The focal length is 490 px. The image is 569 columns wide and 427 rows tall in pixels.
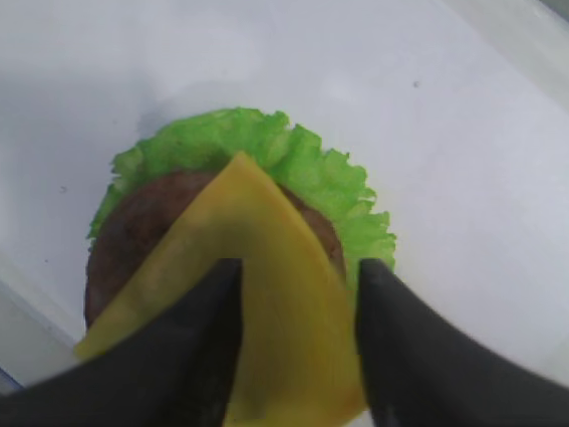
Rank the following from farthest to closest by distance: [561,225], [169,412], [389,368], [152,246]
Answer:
[561,225] → [152,246] → [389,368] → [169,412]

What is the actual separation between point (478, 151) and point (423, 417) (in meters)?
0.14

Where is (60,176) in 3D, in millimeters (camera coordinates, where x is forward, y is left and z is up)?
(213, 95, 16)

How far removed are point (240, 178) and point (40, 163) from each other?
4.19 inches

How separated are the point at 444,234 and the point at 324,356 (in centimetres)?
8.7

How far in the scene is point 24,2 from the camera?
0.21m

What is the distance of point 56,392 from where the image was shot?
63mm

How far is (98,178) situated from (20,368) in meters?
0.08

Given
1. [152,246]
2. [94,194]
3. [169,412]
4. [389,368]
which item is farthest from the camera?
[94,194]

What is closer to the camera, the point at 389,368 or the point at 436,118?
the point at 389,368

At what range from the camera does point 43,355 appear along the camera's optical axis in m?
0.22

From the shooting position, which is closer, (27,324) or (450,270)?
(450,270)

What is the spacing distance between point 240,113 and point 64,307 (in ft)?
0.39

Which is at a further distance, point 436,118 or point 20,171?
point 20,171

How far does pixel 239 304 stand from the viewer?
11.8 cm

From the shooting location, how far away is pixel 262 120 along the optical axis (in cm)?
18.0

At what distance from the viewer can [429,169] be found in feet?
0.63

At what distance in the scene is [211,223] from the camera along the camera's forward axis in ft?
0.51

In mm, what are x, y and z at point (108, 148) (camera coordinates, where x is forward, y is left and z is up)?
(209, 74, 28)

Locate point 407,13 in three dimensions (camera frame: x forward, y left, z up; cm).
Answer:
(18.6, -4.8, 7.7)

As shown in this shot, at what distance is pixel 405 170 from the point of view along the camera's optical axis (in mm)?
193

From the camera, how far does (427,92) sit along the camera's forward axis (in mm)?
189

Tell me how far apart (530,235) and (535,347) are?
0.148 feet
